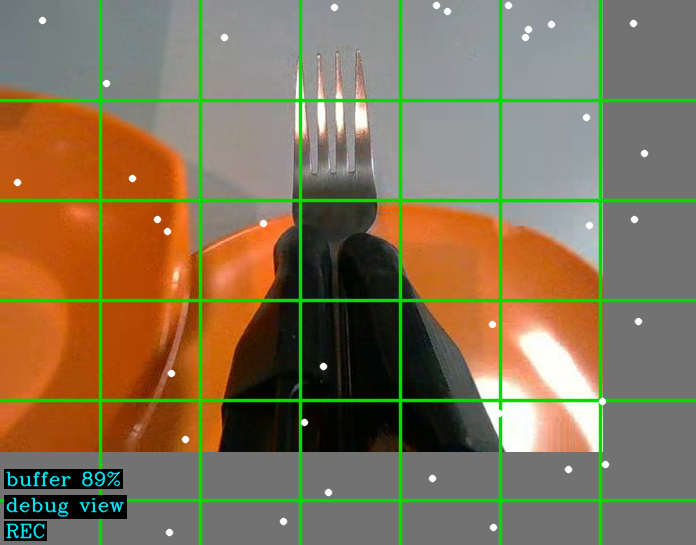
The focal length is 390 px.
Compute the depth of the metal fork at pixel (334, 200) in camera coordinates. 11.7 centimeters
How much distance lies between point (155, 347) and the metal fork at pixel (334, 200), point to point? 7.5 centimeters
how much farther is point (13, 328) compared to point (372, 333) 8.4 centimeters
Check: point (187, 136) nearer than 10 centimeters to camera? No
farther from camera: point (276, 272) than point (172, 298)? No
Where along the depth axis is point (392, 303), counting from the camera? 6.8 centimeters
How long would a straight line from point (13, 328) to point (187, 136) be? 14.2 centimeters
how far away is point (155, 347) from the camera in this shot 12.3 centimeters
